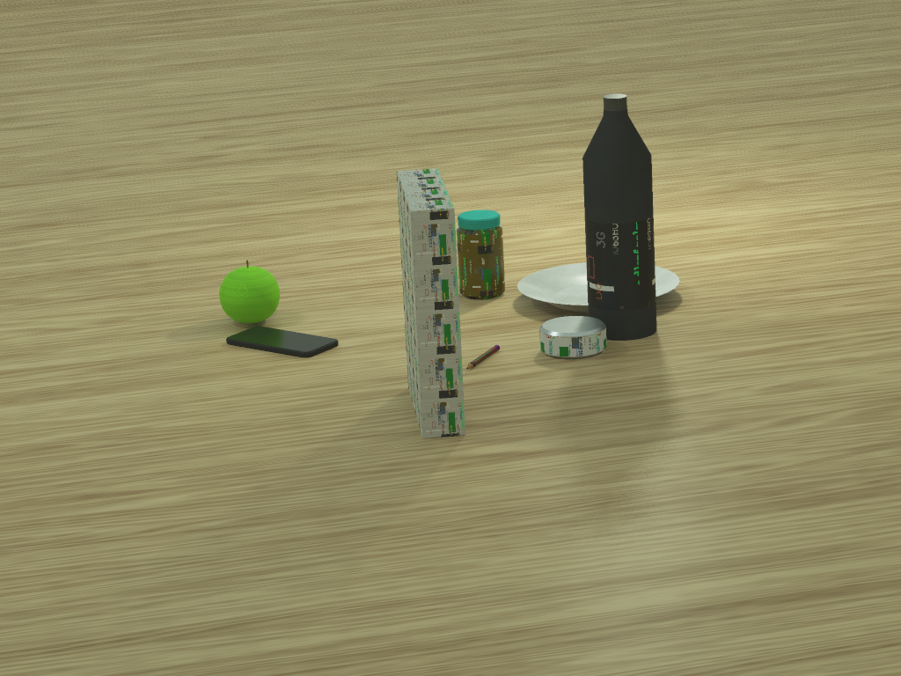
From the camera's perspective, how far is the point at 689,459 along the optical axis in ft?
11.46

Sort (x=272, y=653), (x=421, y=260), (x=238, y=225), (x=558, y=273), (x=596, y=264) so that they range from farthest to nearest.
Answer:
1. (x=238, y=225)
2. (x=558, y=273)
3. (x=596, y=264)
4. (x=421, y=260)
5. (x=272, y=653)

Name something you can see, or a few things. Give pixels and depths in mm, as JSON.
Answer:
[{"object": "bottle", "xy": [619, 226], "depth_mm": 3917}, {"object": "jar", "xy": [480, 254], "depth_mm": 4154}]

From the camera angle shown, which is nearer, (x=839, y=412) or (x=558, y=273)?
(x=839, y=412)

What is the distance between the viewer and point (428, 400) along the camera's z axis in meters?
3.60

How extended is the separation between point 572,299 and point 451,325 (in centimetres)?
59.0

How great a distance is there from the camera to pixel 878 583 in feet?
10.16

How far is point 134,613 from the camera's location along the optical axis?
311.4 cm

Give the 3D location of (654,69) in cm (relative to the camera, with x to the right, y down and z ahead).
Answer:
(37.1, -48.8, 560.7)

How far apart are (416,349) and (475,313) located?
0.52 m

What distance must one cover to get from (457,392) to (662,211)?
107.4 cm

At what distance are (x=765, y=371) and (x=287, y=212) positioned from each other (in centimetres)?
113.1

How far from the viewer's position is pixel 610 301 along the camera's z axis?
12.953 feet

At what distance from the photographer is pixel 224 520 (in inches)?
132.71

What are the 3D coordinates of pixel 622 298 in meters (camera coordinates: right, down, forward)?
(0.220, -0.050, 3.943)

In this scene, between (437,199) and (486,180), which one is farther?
(486,180)

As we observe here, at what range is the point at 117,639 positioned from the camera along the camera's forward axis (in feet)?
10.01

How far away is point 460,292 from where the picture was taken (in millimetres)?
4191
